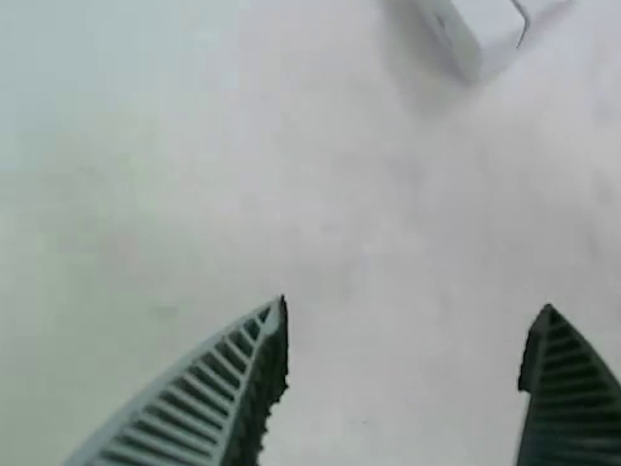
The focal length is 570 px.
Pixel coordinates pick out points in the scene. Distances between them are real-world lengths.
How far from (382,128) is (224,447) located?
162 millimetres

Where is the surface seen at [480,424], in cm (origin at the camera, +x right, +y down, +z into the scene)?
(5.8, 6.5, 19.6)

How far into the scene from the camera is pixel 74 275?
0.803 feet

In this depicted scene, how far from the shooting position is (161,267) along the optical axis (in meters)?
0.236

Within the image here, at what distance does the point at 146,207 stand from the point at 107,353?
0.061m

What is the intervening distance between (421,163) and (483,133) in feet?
0.085

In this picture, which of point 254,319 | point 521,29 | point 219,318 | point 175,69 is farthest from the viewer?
point 175,69

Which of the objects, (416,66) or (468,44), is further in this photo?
(416,66)

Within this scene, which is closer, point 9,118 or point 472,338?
point 472,338

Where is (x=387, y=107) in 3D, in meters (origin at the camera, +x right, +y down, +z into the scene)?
(0.031, -0.050, 0.227)

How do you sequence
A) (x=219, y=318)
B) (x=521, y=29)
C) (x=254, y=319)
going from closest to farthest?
(x=254, y=319)
(x=521, y=29)
(x=219, y=318)

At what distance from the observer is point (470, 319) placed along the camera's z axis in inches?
8.01

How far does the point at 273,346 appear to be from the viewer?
112 mm

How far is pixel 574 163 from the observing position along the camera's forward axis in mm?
205

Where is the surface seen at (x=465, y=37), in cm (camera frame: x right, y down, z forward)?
(5.5, -6.9, 19.9)

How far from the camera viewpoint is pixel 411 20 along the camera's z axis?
23.2cm

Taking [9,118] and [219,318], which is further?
[9,118]

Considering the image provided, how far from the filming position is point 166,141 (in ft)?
0.813

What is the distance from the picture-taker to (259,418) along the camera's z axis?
0.102m

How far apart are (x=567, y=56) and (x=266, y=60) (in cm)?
12.0

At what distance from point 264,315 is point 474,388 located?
109 millimetres

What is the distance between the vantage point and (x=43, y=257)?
250 mm

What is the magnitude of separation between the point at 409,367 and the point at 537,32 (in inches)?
5.38
